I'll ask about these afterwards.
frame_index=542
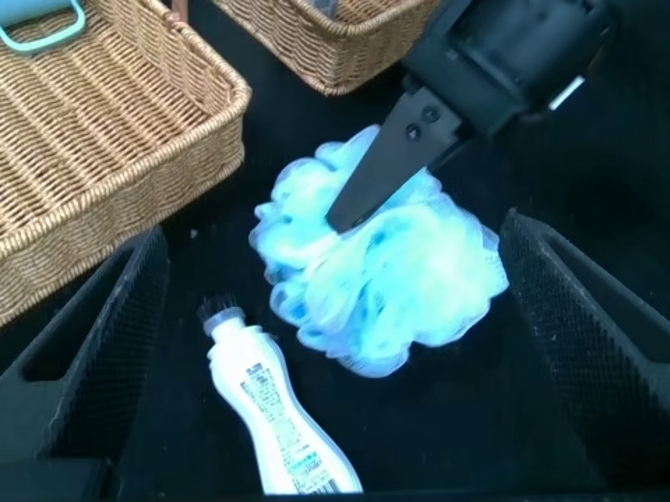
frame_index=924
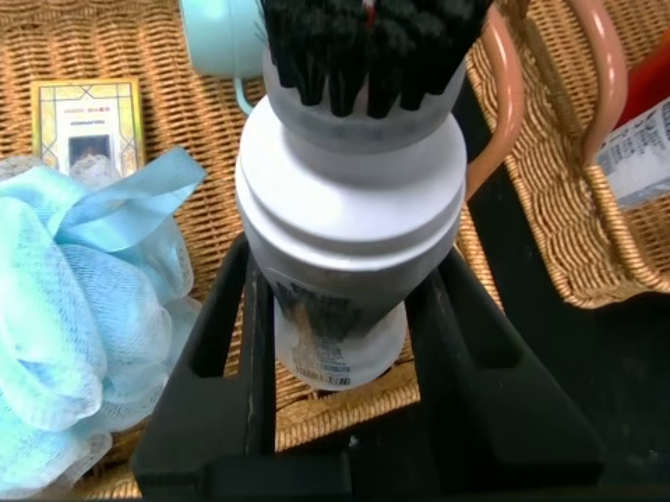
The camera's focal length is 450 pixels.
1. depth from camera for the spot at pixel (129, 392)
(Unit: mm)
171 millimeters
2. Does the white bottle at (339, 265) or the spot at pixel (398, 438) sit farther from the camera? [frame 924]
the spot at pixel (398, 438)
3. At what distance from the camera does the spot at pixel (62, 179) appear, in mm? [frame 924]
159 millimeters
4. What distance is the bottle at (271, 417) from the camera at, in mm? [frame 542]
241 millimeters
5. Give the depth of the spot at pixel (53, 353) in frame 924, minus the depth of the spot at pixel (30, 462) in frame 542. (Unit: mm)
80 millimeters
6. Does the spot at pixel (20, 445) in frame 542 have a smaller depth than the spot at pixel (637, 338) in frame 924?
yes
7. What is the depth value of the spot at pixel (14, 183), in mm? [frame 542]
298 millimeters
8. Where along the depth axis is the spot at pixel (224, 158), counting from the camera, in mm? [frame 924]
290 millimeters
